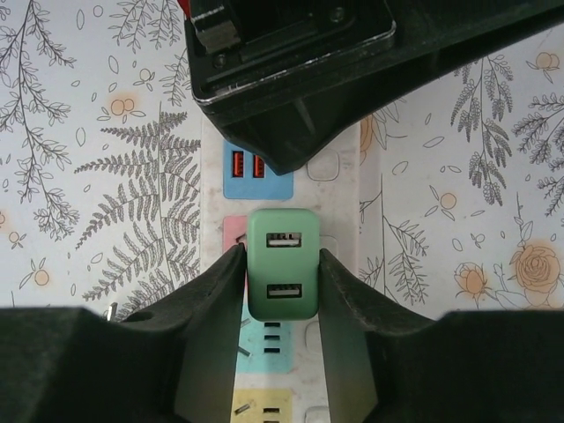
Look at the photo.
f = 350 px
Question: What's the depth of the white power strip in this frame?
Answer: The depth is 16.8 centimetres.

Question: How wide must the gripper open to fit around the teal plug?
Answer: Looks like 2.5 centimetres.

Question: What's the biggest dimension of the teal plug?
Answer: 4.0 centimetres or so.

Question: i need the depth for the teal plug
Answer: Approximately 12.3 centimetres.

